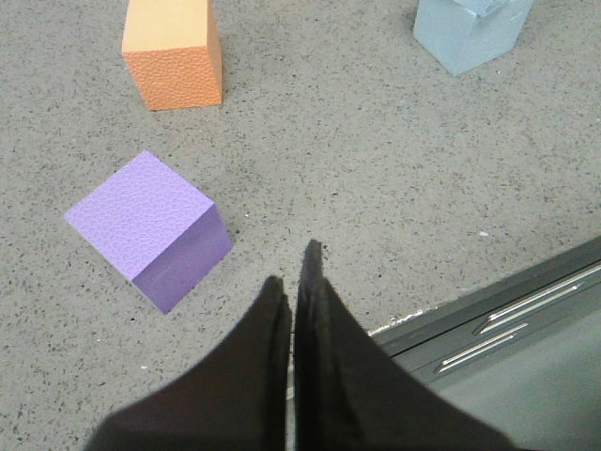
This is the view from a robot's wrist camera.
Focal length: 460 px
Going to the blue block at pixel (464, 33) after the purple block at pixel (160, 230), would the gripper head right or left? right
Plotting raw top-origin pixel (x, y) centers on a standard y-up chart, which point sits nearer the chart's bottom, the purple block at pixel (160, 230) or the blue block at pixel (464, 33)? the blue block
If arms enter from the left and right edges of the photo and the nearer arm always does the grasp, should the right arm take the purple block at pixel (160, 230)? no
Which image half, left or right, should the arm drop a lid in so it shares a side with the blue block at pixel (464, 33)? right
